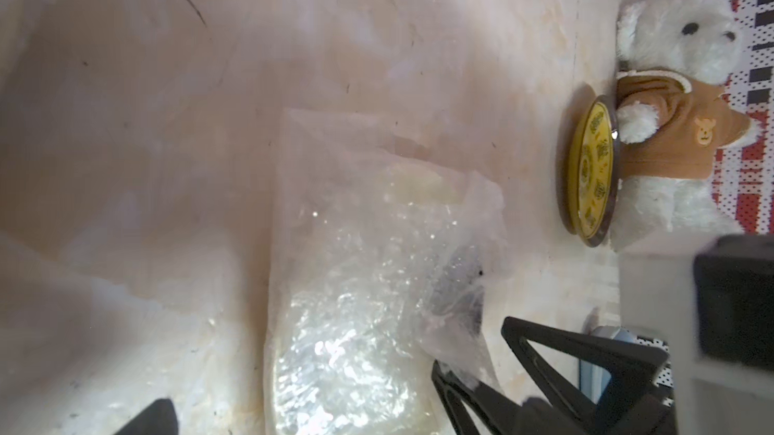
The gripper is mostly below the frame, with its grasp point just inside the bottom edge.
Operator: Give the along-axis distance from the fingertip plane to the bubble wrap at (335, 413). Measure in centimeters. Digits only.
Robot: 4.7
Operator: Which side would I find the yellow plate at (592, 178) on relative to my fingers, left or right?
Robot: right
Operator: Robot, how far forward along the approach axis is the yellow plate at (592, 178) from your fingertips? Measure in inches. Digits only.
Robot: 12.5
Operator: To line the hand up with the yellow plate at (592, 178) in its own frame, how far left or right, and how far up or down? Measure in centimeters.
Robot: 28.4 to the right / 5.4 down
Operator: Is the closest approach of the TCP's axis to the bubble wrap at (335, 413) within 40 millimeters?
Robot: no
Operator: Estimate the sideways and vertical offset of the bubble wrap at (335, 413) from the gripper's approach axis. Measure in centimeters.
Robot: 0.5 to the left / 6.3 down
